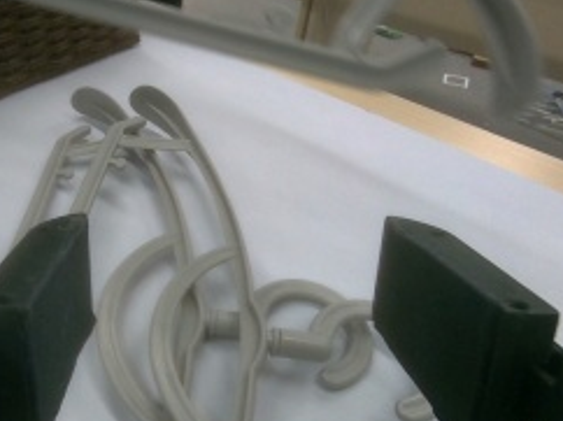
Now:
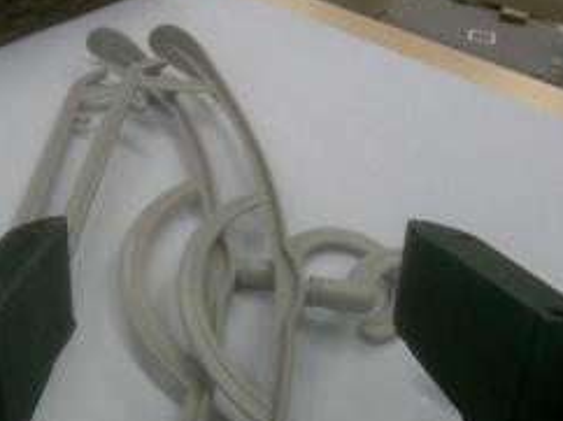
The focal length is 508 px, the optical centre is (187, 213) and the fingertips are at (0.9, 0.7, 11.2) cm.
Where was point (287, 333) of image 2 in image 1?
[249, 380]
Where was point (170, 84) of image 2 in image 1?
[149, 143]
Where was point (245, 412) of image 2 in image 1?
out of view
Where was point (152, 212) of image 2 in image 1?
[129, 265]
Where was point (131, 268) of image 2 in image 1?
[108, 319]
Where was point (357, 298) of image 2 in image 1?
[316, 348]
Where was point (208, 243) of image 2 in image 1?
[180, 294]
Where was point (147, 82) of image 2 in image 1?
[127, 140]
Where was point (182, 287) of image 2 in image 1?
[154, 336]
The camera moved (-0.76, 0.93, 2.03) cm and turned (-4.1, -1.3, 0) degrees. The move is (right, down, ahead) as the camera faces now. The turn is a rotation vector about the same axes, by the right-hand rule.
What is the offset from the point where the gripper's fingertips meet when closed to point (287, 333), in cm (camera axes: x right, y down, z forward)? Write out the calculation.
Same point in image 1: (249, 380)
Lens distortion: small
Without the rotation = (249, 380) rotated by (4.1, 1.3, 0) degrees = (259, 341)
Shift in x = 259 − 287 = -28 px
Pixels from centre = 259 − 187 = 72 px
Depth = (focal length × move right − pixels from centre × move ahead) / shift = (508 × (-0.76) − 72 × 2.03) / (-28) = (-386.08 − 146.16) / (-28) = -532.24 / (-28) = 19.0 cm
Right of the camera = (x − centre x) × depth / focal length = (287 − 187) × 19.0 / 508 = 3.7 cm
Down from the camera = (y − centre y) × depth / focal length = (333 − 213) × 19.0 / 508 = 4.5 cm
From the fingertips = (right, down, depth) − fingertips = (3.7, 4.5, 19.0) − (0.9, 0.7, 11.2) = (2.8, 3.8, 7.8) cm
If I closed now, would that point be between the fingertips? no
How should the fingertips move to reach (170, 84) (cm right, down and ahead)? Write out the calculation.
Same point in image 1: (149, 143)
Lens distortion: small
Without the rotation = (149, 143) rotated by (4.1, 1.3, 0) degrees = (160, 106)
Shift in y = 106 − 84 = 22 px
Pixels from centre = 106 − 213 = -107 px
Depth = (focal length × move down − pixels from centre × move ahead) / shift = (508 × 0.93 − (-107) × 2.03) / 22 = (472.44 − (-217.21)) / 22 = 689.65 / 22 = 31.3 cm
Right of the camera = (x − centre x) × depth / focal length = (170 − 187) × 31.3 / 508 = -1.0 cm
Down from the camera = (y − centre y) × depth / focal length = (84 − 213) × 31.3 / 508 = -7.9 cm
From the fingertips = (right, down, depth) − fingertips = (-1.0, -7.9, 31.3) − (0.9, 0.7, 11.2) = (-1.9, -8.6, 20.1) cm
If I closed now, would that point be between the fingertips? no
